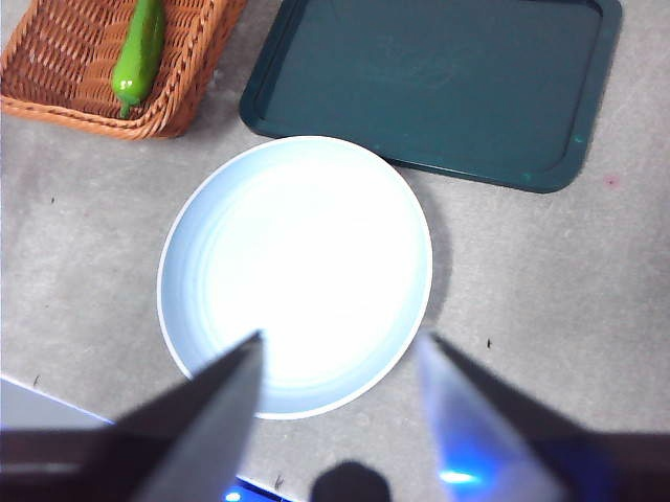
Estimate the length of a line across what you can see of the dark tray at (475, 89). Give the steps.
True size ~ 26.9 cm
Edge pixels: (268, 36), (599, 100)
Size in the image = sqrt((599 - 268)**2 + (100 - 36)**2) = 337 px
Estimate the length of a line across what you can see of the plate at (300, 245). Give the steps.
True size ~ 19.8 cm
Edge pixels: (182, 209), (412, 339)
Size in the image = sqrt((412 - 182)**2 + (339 - 209)**2) = 264 px
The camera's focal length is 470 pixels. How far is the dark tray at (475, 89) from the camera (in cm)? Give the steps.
Distance = focal length * true size / size in the image = 470 * 26.9 / 337 = 37.5 cm
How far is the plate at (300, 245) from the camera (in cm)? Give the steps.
Distance = focal length * true size / size in the image = 470 * 19.8 / 264 = 35.2 cm
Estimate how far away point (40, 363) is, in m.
0.38
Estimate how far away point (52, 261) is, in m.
0.41
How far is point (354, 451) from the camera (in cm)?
30.2
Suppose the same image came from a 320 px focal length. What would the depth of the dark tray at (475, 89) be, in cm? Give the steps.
Distance = focal length * true size / size in the image = 320 * 26.9 / 337 = 25.5 cm
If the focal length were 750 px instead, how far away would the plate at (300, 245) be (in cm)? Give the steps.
Distance = focal length * true size / size in the image = 750 * 19.8 / 264 = 56.2 cm
